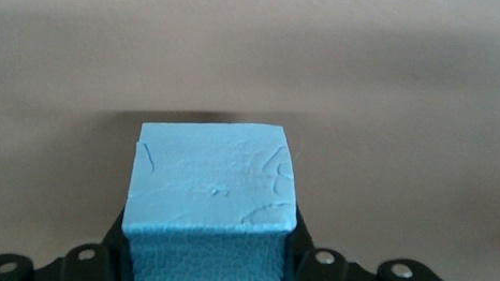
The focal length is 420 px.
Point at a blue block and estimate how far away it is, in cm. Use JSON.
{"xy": [210, 209], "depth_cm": 13.2}
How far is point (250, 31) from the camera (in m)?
0.203
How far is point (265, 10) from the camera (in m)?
0.202
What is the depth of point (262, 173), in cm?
14.8
